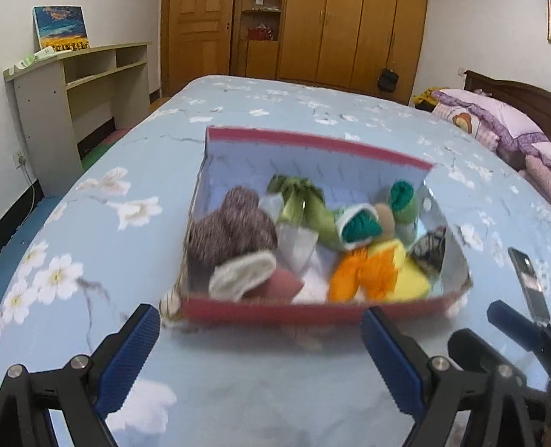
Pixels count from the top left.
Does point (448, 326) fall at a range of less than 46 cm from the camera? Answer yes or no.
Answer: yes
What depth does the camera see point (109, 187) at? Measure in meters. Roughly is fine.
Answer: 0.31 m from the camera.
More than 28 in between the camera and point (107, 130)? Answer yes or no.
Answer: yes
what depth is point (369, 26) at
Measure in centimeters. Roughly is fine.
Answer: Its depth is about 208 cm.
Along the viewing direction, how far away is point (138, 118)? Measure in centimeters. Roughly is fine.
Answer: Around 181 cm.
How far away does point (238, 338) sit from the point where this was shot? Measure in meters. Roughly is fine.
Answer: Close to 0.19 m.
